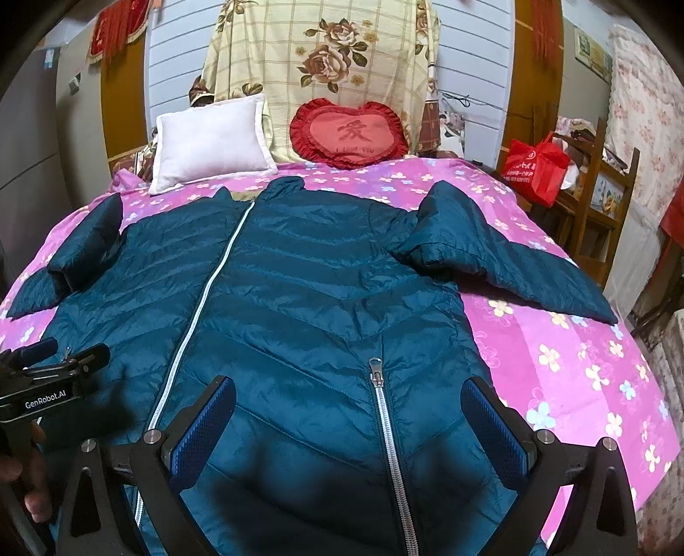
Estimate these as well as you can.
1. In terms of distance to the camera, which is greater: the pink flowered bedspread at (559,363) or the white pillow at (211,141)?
white pillow
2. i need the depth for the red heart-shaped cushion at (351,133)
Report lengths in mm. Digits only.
923
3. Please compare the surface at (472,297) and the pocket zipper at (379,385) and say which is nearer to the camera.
pocket zipper at (379,385)
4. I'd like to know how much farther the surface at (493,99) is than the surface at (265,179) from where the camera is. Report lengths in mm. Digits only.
224
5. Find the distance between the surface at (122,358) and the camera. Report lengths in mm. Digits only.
182
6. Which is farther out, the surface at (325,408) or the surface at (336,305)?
surface at (336,305)
